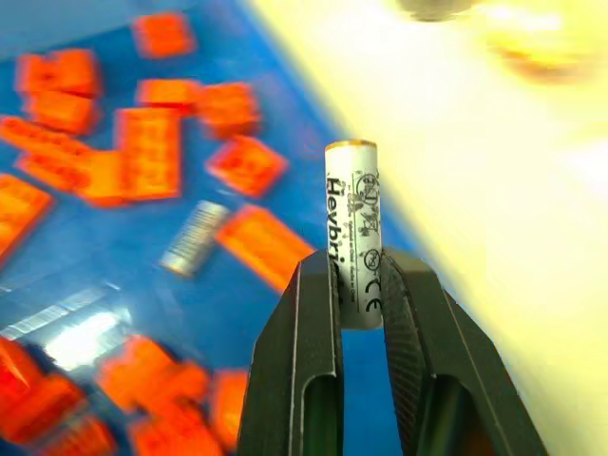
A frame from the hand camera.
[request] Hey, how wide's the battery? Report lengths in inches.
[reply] 0.5 in
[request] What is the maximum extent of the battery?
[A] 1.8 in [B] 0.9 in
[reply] A
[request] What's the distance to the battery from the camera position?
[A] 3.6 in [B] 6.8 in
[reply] A
